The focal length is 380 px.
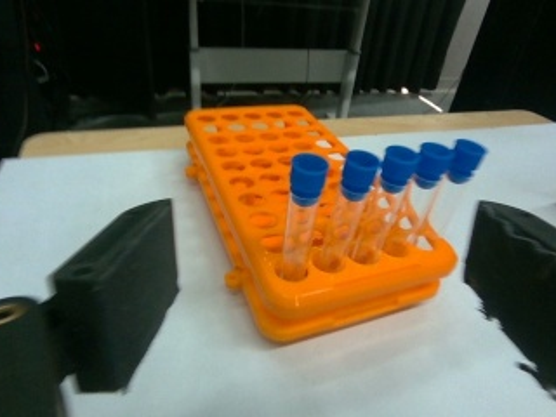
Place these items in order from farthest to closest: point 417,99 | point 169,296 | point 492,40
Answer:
1. point 417,99
2. point 492,40
3. point 169,296

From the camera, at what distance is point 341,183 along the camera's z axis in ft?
0.57

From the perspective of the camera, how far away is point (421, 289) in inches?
9.14

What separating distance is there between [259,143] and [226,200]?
8.9 cm

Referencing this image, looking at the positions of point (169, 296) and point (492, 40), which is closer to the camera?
point (169, 296)

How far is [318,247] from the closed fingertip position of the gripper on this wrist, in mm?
109

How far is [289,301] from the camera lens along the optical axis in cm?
18.9

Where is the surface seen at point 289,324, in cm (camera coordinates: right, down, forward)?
(0.6, 6.3, 20.5)

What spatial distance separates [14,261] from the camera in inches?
10.01

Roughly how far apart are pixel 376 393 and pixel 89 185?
0.28 metres

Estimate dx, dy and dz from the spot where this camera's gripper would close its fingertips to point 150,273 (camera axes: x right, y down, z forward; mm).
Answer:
(-40, 6, -32)

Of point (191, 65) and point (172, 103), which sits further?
point (172, 103)

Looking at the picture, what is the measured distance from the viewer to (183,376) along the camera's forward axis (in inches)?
7.88

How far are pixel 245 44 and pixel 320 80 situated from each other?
16.87 inches

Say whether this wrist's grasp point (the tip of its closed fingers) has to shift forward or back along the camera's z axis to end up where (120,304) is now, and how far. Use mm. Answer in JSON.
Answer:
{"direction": "back", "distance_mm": 43}

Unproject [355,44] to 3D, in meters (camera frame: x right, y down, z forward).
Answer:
(0.357, -0.758, 1.732)

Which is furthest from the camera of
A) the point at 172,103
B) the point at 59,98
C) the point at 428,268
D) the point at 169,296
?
the point at 172,103

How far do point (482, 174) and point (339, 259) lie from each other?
29.4 cm

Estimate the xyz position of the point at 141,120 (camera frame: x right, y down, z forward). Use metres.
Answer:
(-0.672, -0.433, 1.875)

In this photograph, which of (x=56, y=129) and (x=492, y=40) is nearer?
(x=492, y=40)

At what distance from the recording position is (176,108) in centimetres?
202.9

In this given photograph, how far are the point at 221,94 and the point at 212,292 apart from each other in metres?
2.06

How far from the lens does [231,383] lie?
19.9cm

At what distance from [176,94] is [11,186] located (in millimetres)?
1943

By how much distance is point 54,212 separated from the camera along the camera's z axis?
298 mm

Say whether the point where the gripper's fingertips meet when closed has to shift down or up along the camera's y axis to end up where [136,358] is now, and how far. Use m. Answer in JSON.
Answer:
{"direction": "down", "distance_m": 0.022}

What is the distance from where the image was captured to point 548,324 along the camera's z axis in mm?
68
